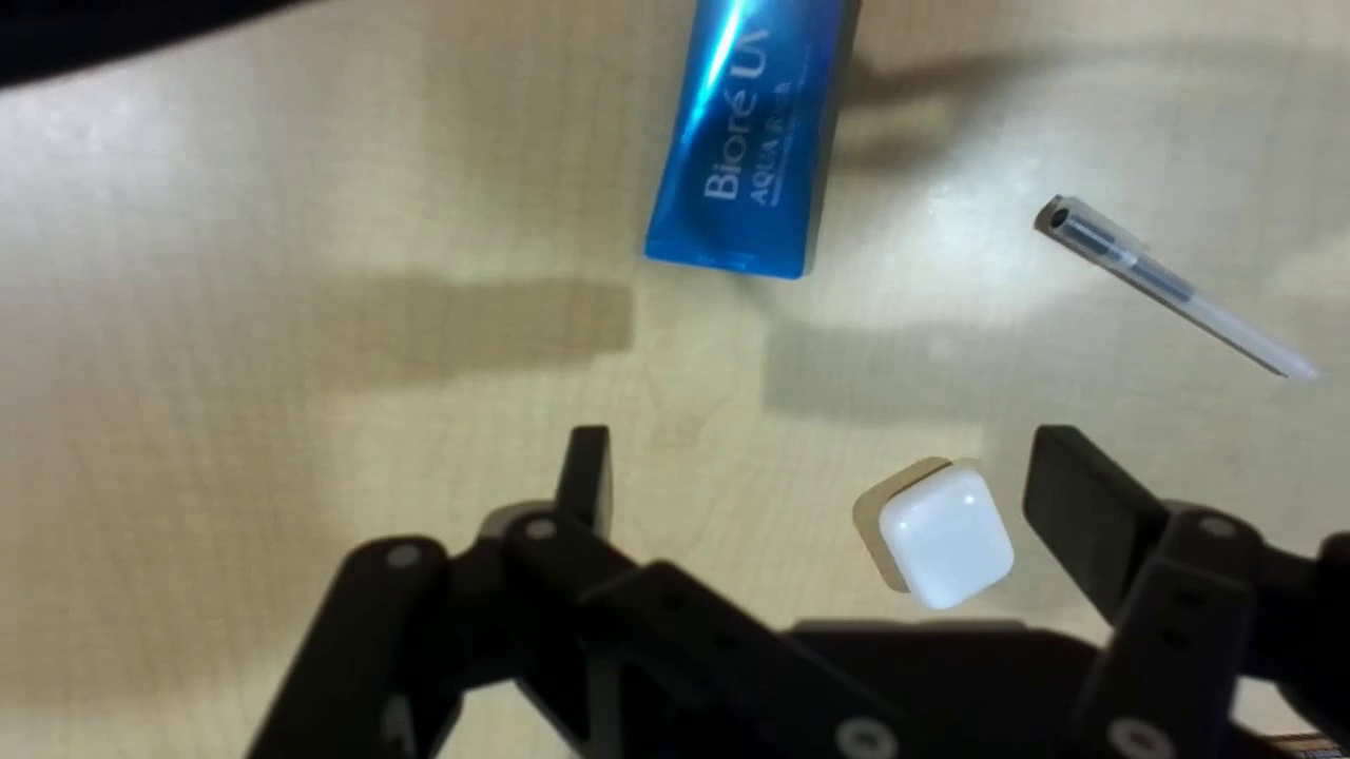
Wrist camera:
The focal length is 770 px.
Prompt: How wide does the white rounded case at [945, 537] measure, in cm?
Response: Probably around 4.3 centimeters.

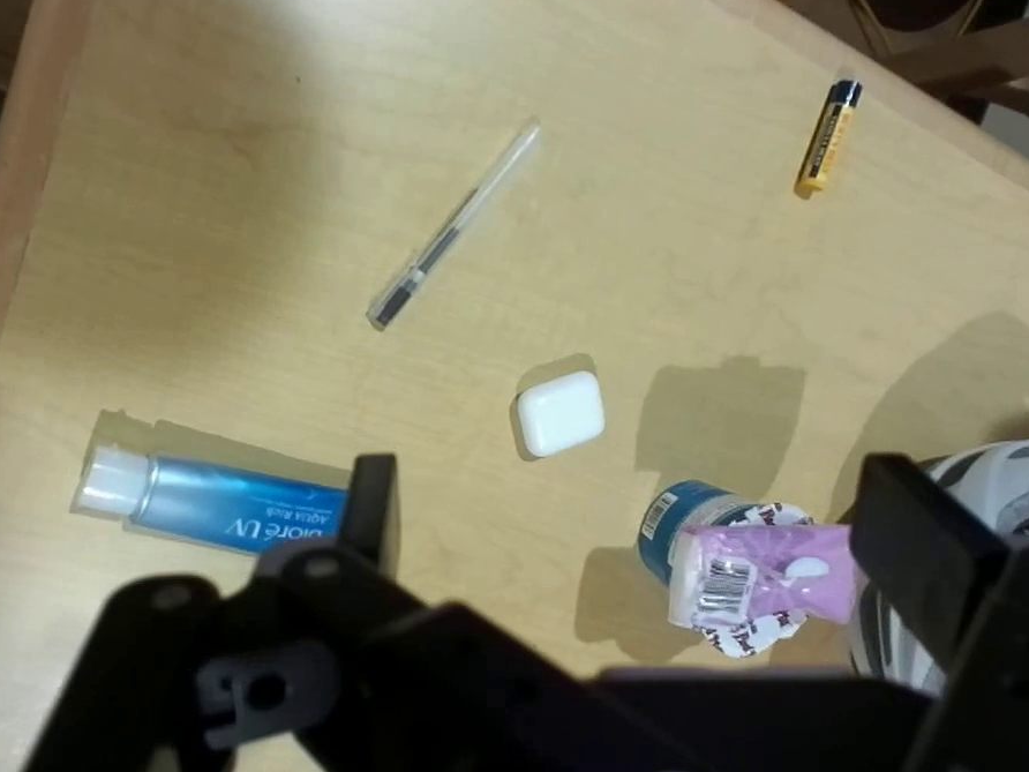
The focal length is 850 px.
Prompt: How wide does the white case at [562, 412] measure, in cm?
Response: Probably around 5.5 centimeters.

